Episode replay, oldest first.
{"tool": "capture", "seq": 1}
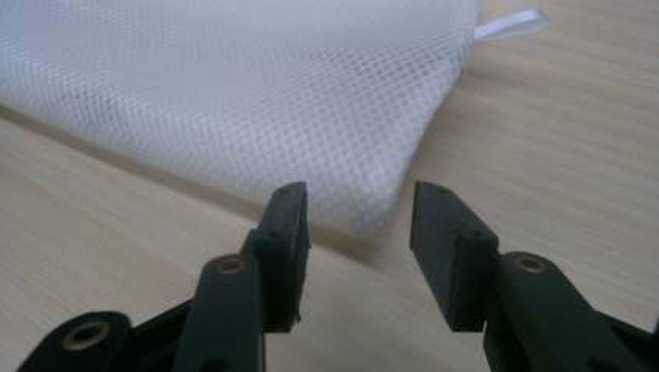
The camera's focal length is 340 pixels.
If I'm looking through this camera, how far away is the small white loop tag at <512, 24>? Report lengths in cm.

The camera is 17.0 centimeters from the small white loop tag at <512, 24>.

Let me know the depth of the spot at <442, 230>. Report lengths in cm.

That's 7.7 centimeters.

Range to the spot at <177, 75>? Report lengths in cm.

Roughly 16.4 centimeters.

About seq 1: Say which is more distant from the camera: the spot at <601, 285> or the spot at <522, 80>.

The spot at <522, 80>, I'd say.

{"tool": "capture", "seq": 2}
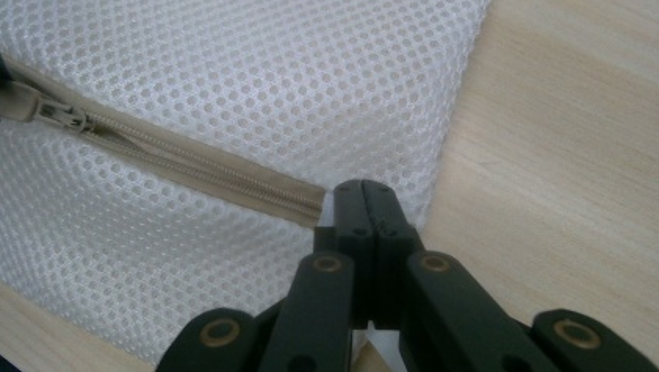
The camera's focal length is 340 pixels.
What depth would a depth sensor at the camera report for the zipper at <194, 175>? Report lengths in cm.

It's about 9.8 centimeters away.

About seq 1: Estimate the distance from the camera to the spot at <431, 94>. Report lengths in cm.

The spot at <431, 94> sits about 13.2 centimeters away.

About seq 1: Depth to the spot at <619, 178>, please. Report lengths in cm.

Looks like 14.4 centimeters.

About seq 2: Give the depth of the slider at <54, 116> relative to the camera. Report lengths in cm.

11.2 centimeters or so.

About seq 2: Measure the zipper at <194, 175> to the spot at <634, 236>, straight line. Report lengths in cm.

roughly 14.0 centimeters

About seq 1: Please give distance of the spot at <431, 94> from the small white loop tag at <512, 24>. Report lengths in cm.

approx 8.0 centimeters

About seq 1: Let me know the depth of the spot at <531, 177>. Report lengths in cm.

Looks like 14.9 centimeters.

